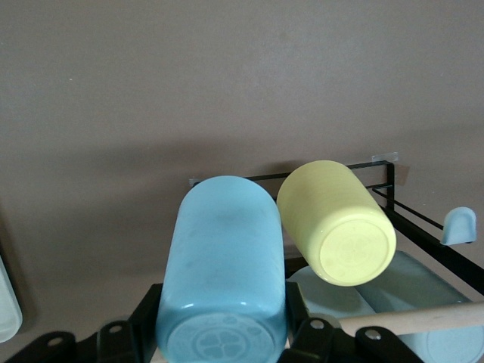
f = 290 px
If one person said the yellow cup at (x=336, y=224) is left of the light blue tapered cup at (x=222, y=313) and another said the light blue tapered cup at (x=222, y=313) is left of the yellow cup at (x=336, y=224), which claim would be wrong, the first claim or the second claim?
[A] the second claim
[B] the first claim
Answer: [B]
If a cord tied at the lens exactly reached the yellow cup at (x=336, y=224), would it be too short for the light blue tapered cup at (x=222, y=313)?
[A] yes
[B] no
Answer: [B]
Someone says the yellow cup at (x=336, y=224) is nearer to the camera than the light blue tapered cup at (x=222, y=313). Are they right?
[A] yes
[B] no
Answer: [B]
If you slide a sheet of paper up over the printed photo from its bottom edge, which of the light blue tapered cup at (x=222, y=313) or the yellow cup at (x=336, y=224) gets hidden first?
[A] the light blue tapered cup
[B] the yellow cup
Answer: [A]
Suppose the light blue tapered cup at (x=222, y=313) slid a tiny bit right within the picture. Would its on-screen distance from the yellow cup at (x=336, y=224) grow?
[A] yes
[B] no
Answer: [B]
